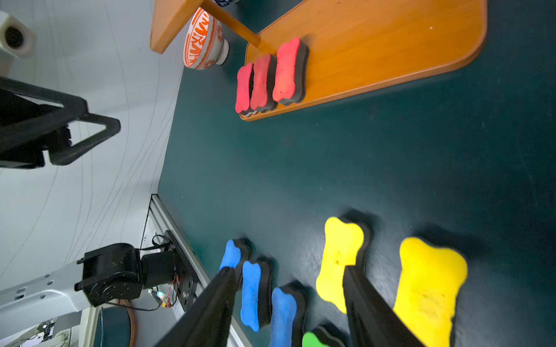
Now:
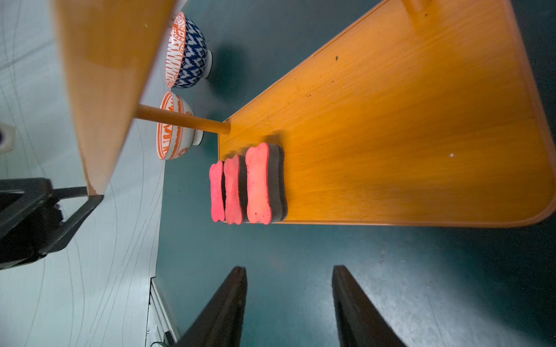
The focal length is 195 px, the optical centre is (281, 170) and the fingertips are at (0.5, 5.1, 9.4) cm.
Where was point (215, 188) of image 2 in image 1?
[242, 85]
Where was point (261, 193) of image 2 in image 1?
[289, 75]
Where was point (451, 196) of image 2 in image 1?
[424, 55]
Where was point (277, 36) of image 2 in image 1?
out of view
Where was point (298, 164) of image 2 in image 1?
[320, 57]
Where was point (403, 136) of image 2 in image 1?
[402, 22]
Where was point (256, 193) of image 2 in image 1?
[283, 77]
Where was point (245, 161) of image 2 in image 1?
[276, 55]
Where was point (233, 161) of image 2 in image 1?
[264, 59]
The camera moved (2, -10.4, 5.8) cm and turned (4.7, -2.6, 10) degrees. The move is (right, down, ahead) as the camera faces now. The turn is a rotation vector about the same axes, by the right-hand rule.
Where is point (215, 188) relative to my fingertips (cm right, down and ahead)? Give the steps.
Same point in image 1: (242, 85)
Lens distortion: small, but non-square pixels can throw off triangulation
Depth by eye: about 24.1 cm
Right of the camera = (x - centre x) * depth / focal length = (215 - 281) * 24.1 / 195 = -8.2 cm
Down from the camera = (y - centre y) * depth / focal length = (188 - 170) * 24.1 / 195 = 2.2 cm
From the fingertips = (right, down, depth) - fingertips = (-8.2, 2.2, 24.1) - (0.5, 5.1, 9.4) = (-8.7, -2.9, 14.7) cm
Between the fingers? no
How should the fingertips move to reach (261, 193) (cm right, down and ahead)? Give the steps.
Same point in image 1: (289, 75)
Lens distortion: small, but non-square pixels can throw off triangulation
Depth by eye: about 17.4 cm
Right of the camera: about -1.7 cm
Down from the camera: about 1.9 cm
From the fingertips = (right, down, depth) - fingertips = (-1.7, 1.9, 17.4) - (0.5, 5.1, 9.4) = (-2.2, -3.2, 8.0) cm
Between the fingers? no
